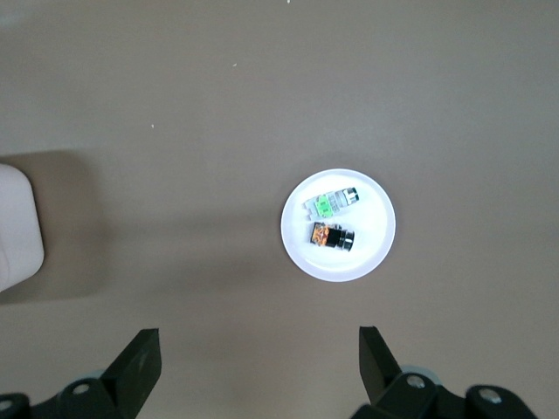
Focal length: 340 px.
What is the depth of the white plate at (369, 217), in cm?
54.9
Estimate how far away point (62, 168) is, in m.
0.57
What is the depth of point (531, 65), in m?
0.52
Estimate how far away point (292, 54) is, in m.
0.54
